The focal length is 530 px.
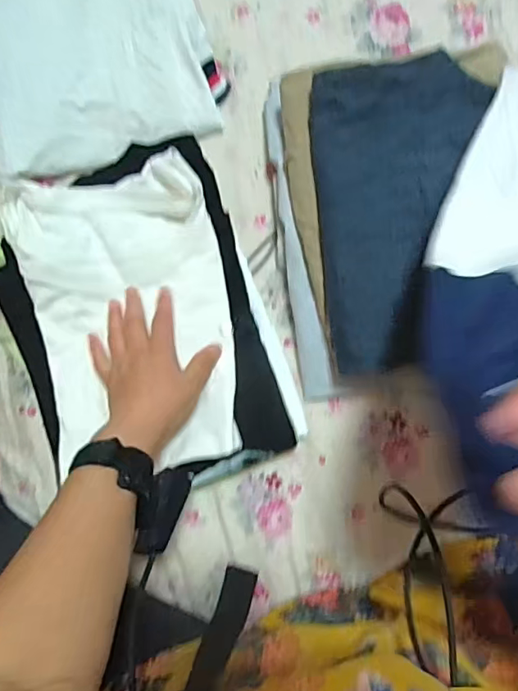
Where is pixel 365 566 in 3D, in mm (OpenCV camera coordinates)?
(104, 214, 498)

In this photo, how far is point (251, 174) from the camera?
0.568 meters

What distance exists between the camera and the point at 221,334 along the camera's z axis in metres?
0.537

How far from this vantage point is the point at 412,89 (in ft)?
1.533

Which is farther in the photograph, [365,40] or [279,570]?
[365,40]

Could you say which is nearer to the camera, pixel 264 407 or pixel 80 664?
pixel 80 664

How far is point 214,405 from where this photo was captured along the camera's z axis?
51.6 cm

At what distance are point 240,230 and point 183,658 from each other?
1.327 ft

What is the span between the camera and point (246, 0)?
1.957 feet

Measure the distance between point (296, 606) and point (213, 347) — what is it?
9.98 inches

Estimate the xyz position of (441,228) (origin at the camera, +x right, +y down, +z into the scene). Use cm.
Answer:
(13.9, -8.9, 40.1)

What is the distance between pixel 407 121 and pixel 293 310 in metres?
0.196

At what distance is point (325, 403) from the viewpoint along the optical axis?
0.532m

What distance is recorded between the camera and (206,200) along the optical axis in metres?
0.533

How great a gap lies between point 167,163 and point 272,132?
0.110 metres

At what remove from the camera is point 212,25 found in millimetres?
594

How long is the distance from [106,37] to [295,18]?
19.8 cm

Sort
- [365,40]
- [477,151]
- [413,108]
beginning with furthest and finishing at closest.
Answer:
[365,40] > [413,108] > [477,151]

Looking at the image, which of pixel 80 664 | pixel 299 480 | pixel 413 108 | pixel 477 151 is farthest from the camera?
pixel 299 480

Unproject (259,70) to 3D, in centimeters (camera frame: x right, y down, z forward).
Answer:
(0.2, -29.1, 58.3)

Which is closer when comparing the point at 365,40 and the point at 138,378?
the point at 138,378

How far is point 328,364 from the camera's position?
517mm

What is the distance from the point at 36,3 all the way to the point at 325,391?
48.5cm
